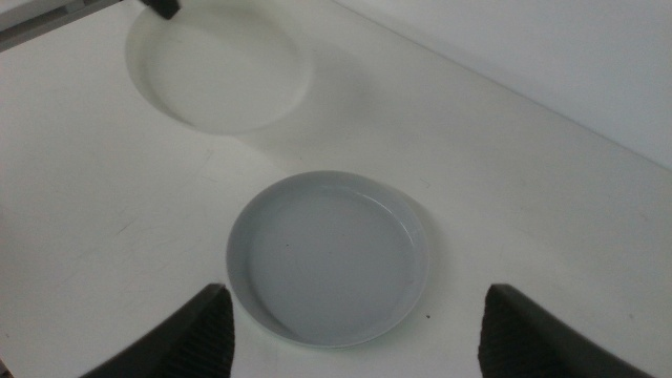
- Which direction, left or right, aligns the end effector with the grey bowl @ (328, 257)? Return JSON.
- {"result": "left"}
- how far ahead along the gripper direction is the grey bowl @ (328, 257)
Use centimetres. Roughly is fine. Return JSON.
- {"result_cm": 29}
